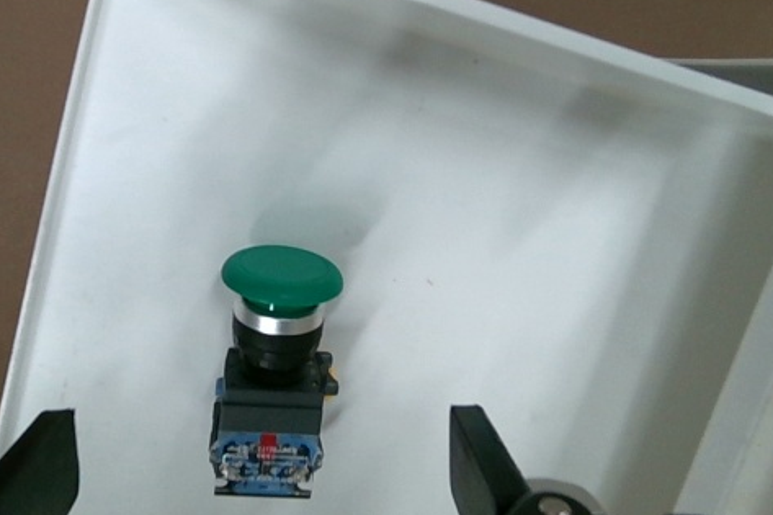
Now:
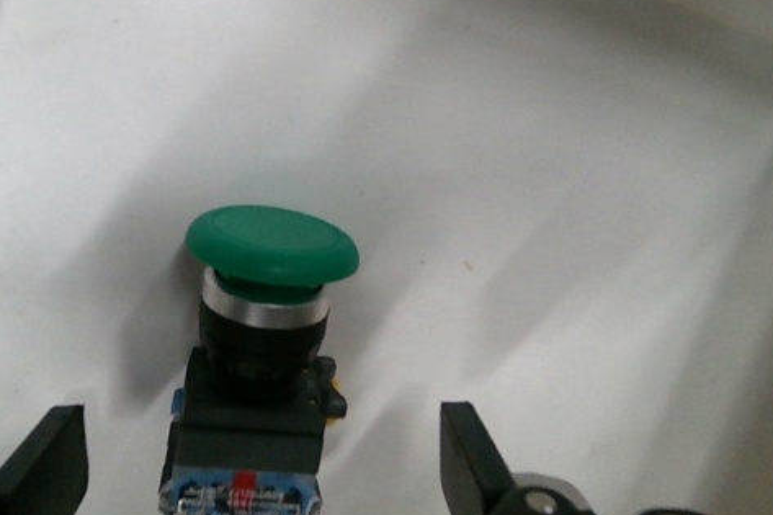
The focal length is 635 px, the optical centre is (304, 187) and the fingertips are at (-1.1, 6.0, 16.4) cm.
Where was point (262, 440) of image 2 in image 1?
[279, 412]
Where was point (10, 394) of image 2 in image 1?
[99, 384]
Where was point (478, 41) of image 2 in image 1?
[429, 120]
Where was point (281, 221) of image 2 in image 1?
[288, 259]
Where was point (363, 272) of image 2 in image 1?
[349, 289]
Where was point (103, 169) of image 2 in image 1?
[160, 222]
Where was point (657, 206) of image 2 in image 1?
[571, 234]
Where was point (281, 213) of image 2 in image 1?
[288, 251]
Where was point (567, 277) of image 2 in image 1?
[505, 288]
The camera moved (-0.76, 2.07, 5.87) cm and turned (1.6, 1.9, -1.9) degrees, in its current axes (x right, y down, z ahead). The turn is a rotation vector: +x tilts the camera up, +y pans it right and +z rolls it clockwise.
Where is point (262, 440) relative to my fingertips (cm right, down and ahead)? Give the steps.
In image 1: (279, 412)
Lens distortion: small
Without the rotation = (279, 412) rotated by (-1.6, -1.9, 1.9) degrees = (250, 431)
Disparity in x = 250 - 262 = -12 px
Pixels from centre = 250 - 304 = -54 px
Depth = (focal length * move right - pixels from centre * move ahead) / disparity = (635 * (-0.76) - (-54) * 5.87) / (-12) = (-482.6 - (-316.98)) / (-12) = -165.62 / (-12) = 13.8 cm
Right of the camera = (x - centre x) * depth / focal length = (262 - 304) * 13.8 / 635 = -0.9 cm
Down from the camera = (y - centre y) * depth / focal length = (440 - 187) * 13.8 / 635 = 5.5 cm
Offset = (right, down, depth) - fingertips = (-0.9, 5.5, 13.8) - (-1.1, 6.0, 16.4) = (0.2, -0.5, -2.6) cm
If I closed now, would that point be between the fingertips? maybe
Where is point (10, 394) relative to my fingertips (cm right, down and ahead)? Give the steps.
In image 1: (99, 384)
Lens distortion: small
Without the rotation = (99, 384) rotated by (-1.6, -1.9, 1.9) degrees = (67, 399)
Disparity in x = 67 - 10 = 57 px
Pixels from centre = 67 - 304 = -237 px
Depth = (focal length * move right - pixels from centre * move ahead) / disparity = (635 * (-0.76) - (-237) * 5.87) / 57 = (-482.6 - (-1391.19)) / 57 = 908.59 / 57 = 15.9 cm
Right of the camera = (x - centre x) * depth / focal length = (10 - 304) * 15.9 / 635 = -7.4 cm
Down from the camera = (y - centre y) * depth / focal length = (394 - 187) * 15.9 / 635 = 5.2 cm
Offset = (right, down, depth) - fingertips = (-7.4, 5.2, 15.9) - (-1.1, 6.0, 16.4) = (-6.3, -0.8, -0.5) cm
If I closed now, would that point be between the fingertips? no
